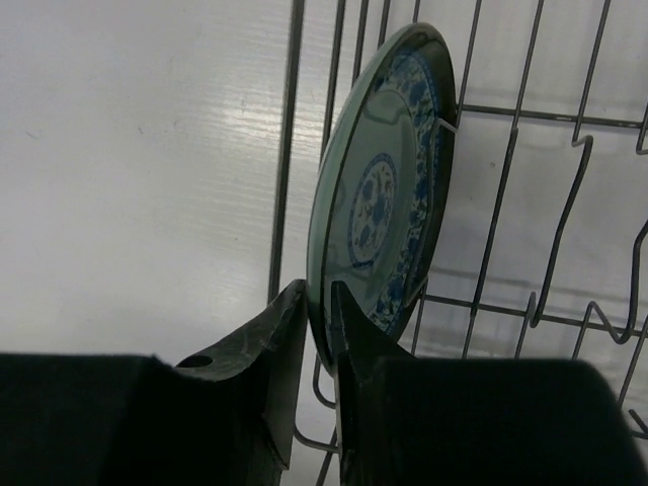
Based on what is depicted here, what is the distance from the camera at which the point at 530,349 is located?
246 mm

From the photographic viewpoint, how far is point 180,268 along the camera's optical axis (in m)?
0.284

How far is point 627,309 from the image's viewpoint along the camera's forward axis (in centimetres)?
23.1

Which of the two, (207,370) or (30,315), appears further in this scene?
(30,315)

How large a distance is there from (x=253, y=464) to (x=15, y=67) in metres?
0.334

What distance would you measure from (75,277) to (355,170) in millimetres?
263

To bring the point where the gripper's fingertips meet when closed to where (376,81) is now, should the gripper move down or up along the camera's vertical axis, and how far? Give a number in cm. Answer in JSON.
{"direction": "up", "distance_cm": 7.2}

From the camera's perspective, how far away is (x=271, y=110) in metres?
0.250

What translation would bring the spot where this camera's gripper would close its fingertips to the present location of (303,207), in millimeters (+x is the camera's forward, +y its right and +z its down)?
(109, -13, -41)

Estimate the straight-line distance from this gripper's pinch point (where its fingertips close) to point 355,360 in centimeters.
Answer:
7.4

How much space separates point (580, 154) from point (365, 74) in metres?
0.158

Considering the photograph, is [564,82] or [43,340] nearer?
[564,82]

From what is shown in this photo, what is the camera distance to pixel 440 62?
0.183 metres

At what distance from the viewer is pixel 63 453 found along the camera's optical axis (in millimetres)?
29

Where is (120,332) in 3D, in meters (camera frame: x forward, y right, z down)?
(0.305, -0.164, 0.071)

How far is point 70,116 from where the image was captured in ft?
0.907

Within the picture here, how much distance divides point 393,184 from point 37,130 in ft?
0.871

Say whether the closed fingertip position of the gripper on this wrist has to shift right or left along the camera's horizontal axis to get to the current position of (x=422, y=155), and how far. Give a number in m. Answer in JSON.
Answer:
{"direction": "right", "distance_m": 0.052}

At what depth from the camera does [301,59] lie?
0.240m

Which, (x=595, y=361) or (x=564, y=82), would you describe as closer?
(x=564, y=82)

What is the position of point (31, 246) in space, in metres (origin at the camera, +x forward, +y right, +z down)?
(0.304, -0.233, 0.005)

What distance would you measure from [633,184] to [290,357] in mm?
220

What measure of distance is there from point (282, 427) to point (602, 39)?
243 mm

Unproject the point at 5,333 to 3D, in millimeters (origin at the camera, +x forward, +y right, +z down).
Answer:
(327, -272, 78)

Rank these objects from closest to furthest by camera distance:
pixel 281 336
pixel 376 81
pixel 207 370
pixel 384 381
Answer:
1. pixel 384 381
2. pixel 207 370
3. pixel 281 336
4. pixel 376 81

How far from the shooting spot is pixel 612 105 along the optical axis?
21.3 cm

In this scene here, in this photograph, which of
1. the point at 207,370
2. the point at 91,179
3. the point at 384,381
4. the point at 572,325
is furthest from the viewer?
the point at 91,179
